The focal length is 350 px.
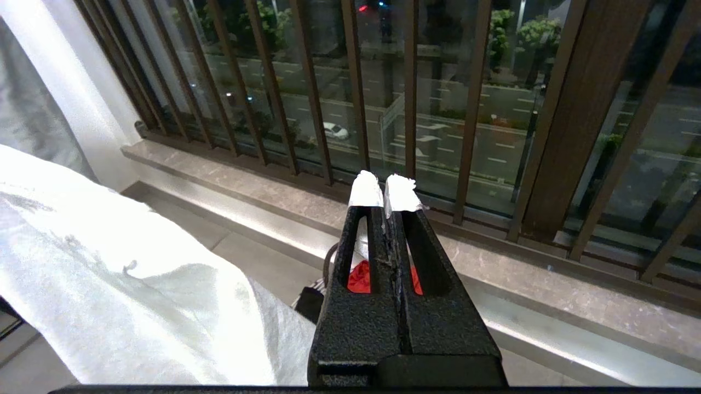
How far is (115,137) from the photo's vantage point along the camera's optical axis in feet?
4.687

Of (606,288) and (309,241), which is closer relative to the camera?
(606,288)

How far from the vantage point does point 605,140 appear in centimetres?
56.9

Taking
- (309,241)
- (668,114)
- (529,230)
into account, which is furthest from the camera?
(309,241)

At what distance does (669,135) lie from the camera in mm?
516

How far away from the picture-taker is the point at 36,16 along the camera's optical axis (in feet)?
3.529

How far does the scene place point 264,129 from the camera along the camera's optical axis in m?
1.093

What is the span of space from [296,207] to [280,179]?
15.9cm

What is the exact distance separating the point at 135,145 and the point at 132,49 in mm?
425

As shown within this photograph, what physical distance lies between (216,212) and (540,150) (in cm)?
113.8

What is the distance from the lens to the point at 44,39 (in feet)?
3.667

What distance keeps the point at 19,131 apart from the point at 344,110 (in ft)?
2.429

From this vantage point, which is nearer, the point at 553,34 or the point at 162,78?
the point at 553,34

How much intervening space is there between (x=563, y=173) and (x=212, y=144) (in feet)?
3.612

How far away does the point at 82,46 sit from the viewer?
3.954 feet

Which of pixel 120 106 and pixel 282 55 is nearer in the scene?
pixel 282 55

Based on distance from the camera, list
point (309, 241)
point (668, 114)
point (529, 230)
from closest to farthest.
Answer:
point (668, 114), point (529, 230), point (309, 241)

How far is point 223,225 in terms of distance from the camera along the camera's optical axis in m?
1.398

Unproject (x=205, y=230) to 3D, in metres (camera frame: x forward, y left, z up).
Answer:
(1.401, 0.574, -0.129)

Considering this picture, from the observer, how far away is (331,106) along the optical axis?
0.870 metres

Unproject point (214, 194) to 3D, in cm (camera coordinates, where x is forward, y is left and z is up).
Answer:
(128.8, 49.4, 1.3)

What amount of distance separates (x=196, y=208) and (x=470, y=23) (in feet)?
4.009

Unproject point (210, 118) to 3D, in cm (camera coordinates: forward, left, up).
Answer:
(121.6, 48.3, 27.4)
